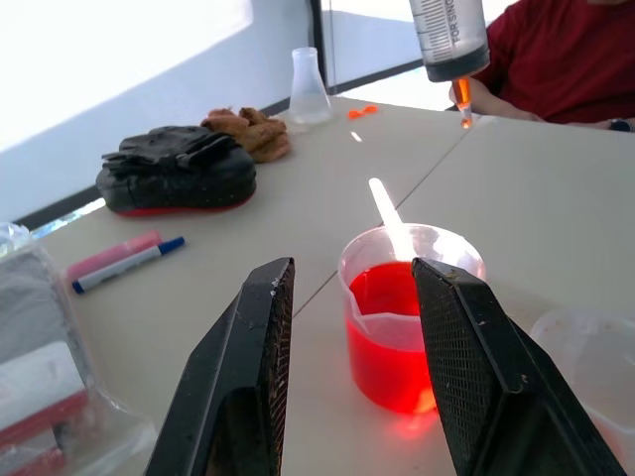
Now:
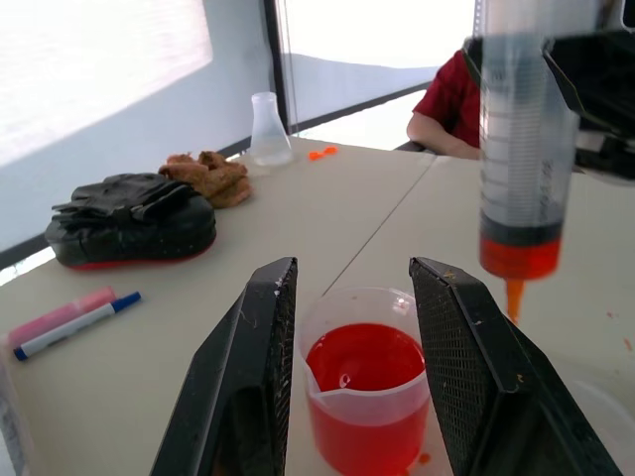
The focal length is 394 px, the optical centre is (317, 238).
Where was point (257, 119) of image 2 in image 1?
[297, 76]
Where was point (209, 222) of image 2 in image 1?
[250, 174]
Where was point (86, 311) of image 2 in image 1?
[135, 252]
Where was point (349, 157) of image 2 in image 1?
[390, 115]
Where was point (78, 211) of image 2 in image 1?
[127, 159]
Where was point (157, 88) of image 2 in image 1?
[198, 45]
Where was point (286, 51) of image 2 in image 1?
[326, 8]
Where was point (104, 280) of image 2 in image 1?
[150, 225]
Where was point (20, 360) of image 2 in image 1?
[77, 292]
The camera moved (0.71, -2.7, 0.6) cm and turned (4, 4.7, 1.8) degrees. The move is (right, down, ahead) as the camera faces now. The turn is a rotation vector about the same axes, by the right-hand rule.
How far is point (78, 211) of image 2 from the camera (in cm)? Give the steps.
In image 1: (127, 159)
Lens distortion: small
Corrected for the turn = (127, 159) rotated by (-4, -4.7, -1.8) degrees = (86, 191)
Disparity in y = 191 - 211 = -20 px
Pixels from centre = 191 - 238 = -47 px
Depth = (focal length × move down - pixels from centre × move ahead) / disparity = (394 × (-2.7) - (-47) × 0.6) / (-20) = (-1063.8 - (-28.2)) / (-20) = -1035.6 / (-20) = 51.8 cm
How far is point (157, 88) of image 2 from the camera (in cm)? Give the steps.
In image 1: (198, 45)
Lens distortion: small
Corrected for the turn = (198, 45) rotated by (-4, -4.7, -1.8) degrees = (160, 77)
Disparity in y = 77 - 88 = -11 px
Pixels from centre = 77 - 238 = -161 px
Depth = (focal length × move down - pixels from centre × move ahead) / disparity = (394 × (-2.7) - (-161) × 0.6) / (-11) = (-1063.8 - (-96.6)) / (-11) = -967.2 / (-11) = 87.9 cm
